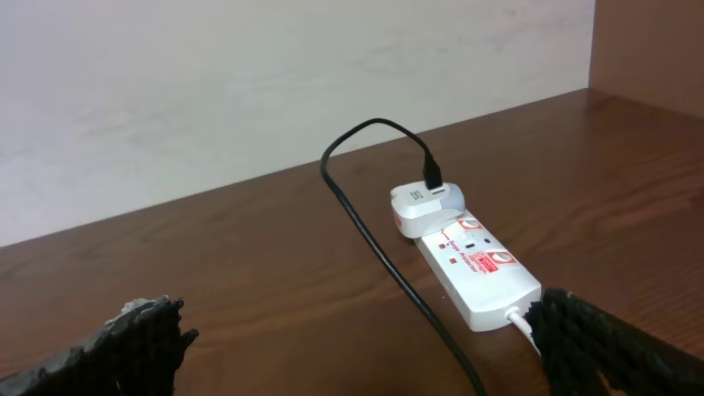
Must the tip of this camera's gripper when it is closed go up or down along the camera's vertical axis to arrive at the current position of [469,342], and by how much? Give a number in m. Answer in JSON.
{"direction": "down", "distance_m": 0.075}

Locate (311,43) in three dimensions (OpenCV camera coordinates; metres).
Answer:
(-0.055, -0.228, 0.532)

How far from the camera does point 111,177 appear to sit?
56.4cm

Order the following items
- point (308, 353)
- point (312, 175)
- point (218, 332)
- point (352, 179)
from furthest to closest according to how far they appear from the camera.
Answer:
point (312, 175), point (352, 179), point (218, 332), point (308, 353)

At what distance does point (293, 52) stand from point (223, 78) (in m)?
0.110

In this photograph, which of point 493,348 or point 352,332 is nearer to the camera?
point 493,348

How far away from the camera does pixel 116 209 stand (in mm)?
590

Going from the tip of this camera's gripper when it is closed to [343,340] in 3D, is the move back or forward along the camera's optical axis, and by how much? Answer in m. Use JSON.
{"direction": "forward", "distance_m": 0.197}

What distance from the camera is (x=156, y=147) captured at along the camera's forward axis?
1.826 feet

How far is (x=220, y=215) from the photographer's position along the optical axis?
1.722 feet

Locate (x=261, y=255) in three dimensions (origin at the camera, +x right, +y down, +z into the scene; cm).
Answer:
(-10.2, 7.0, 41.7)

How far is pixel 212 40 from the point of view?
50.4 cm

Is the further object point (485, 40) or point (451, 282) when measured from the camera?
point (485, 40)

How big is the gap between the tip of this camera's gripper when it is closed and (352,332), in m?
0.217

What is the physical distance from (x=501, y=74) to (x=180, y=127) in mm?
536

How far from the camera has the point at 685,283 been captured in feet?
0.897

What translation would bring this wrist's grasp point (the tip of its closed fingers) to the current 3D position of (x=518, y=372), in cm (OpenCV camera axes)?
(11.5, 8.4, 14.4)

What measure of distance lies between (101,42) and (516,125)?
0.624 metres

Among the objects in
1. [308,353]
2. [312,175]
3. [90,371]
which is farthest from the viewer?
[312,175]

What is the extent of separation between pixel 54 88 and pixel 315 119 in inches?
14.48

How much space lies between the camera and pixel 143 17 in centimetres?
47.6

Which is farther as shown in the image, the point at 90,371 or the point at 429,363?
the point at 429,363

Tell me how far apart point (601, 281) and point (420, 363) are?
16.6cm

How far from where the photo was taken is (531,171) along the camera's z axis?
0.455m

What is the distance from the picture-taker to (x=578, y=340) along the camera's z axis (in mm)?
78

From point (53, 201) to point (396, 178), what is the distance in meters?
0.542

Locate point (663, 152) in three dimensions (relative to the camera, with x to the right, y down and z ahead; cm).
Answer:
(38.3, -5.3, 43.0)
